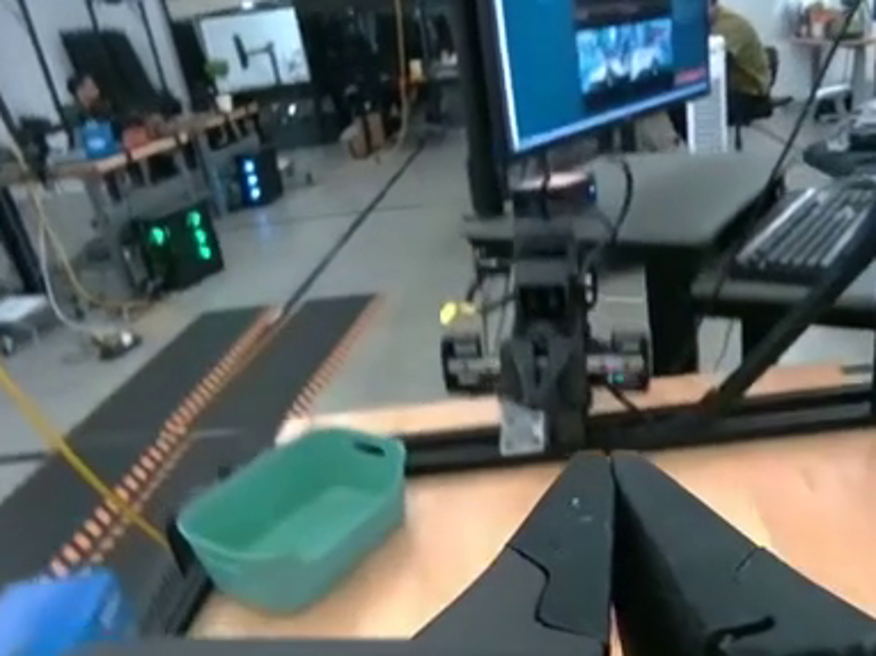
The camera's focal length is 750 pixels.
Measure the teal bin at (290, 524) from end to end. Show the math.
Real span ≈ 21.6 cm
Endpoints: (211, 580), (403, 450)
Span in the image = √((403 - 211)² + (580 - 450)²) = 232 px
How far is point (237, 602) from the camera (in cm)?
69.0
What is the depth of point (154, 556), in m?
2.153
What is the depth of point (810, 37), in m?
5.723
